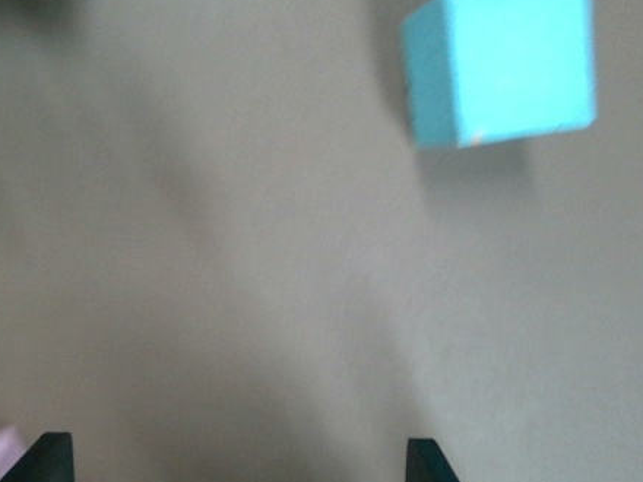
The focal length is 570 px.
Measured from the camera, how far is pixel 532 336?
324 mm

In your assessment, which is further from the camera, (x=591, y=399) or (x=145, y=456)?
(x=591, y=399)

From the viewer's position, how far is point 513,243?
31.3 centimetres

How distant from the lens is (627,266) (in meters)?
0.33

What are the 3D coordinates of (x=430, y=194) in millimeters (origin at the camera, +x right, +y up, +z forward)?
(56, 24, 301)

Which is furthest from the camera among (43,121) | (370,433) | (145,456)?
(370,433)

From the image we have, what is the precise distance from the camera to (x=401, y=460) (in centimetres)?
32.3

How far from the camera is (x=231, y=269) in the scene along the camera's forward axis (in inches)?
11.37

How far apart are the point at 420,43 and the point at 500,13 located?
0.05m

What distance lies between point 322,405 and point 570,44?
21.0 cm

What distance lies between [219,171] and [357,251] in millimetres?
82

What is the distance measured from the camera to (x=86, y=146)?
0.27 metres

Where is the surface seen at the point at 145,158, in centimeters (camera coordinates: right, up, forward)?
(-8.7, 4.0, 27.3)

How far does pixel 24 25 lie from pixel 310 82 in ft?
0.45

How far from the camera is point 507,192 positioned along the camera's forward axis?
1.009 feet

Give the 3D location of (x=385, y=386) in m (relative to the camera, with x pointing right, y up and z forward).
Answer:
(0.034, -0.080, 0.314)

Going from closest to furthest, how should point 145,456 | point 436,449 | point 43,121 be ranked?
point 436,449 → point 43,121 → point 145,456

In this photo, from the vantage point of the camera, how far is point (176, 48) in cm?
26.7

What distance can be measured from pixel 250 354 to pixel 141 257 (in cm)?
7.6

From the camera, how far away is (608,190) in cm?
31.7

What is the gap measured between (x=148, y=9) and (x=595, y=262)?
268 millimetres

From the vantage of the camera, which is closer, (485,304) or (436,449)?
(436,449)
